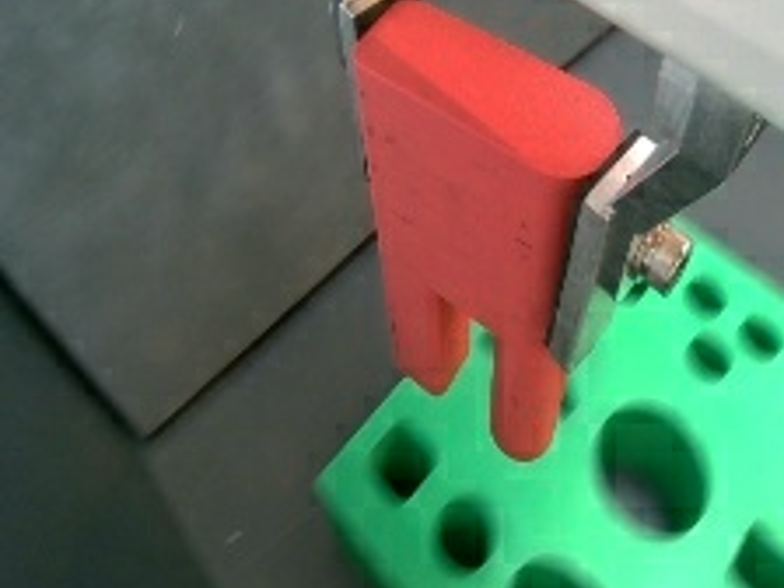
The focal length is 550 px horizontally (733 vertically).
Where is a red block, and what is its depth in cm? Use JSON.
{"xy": [474, 190], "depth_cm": 12.5}
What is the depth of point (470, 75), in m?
0.121
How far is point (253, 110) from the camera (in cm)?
32.6
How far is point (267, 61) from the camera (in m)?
0.326
